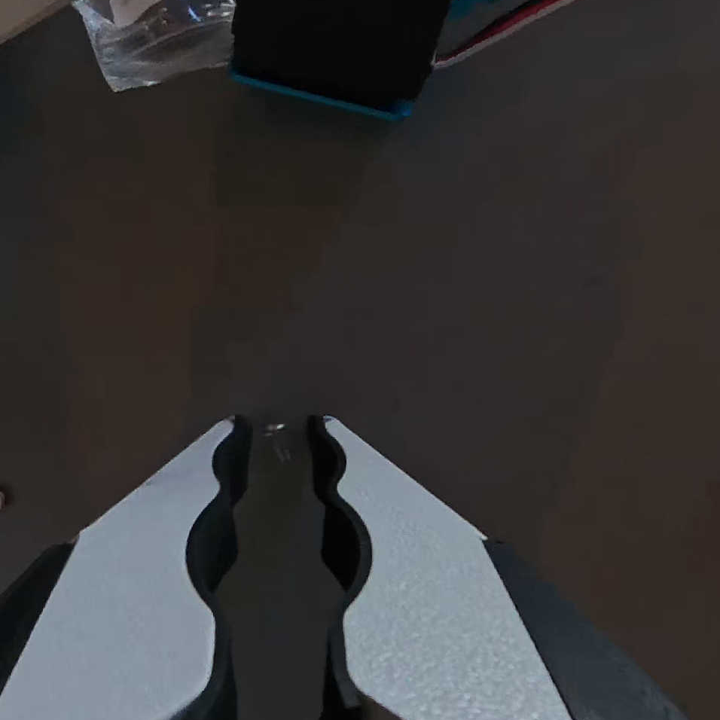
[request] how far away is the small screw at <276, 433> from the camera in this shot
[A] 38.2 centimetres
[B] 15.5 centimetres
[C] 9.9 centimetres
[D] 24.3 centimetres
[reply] B
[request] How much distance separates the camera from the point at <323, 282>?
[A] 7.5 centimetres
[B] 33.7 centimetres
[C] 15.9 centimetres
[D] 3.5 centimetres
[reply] C
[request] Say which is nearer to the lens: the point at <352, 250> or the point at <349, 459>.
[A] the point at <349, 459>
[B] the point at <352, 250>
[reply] A
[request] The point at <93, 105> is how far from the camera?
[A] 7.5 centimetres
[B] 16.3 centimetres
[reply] B
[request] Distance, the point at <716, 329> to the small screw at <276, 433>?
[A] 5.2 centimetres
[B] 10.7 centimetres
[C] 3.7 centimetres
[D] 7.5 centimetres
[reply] B
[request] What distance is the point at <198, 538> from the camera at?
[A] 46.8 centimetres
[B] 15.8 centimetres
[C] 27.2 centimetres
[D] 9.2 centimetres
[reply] D
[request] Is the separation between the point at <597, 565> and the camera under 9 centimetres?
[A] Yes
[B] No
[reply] B
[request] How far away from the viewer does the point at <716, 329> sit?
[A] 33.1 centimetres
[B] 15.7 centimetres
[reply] B
